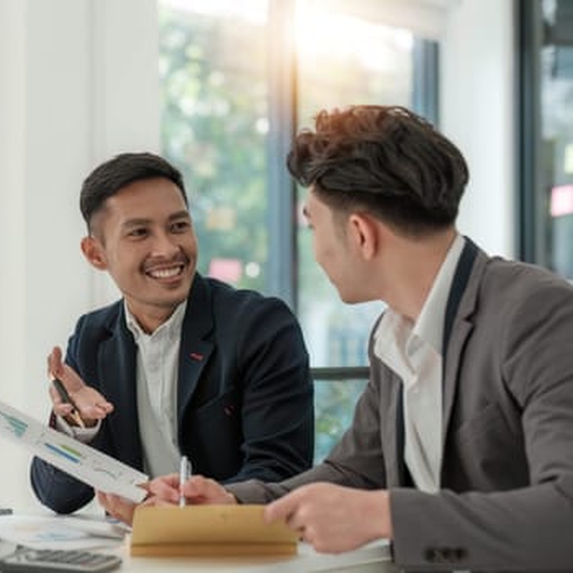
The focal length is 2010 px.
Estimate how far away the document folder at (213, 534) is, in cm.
237.0
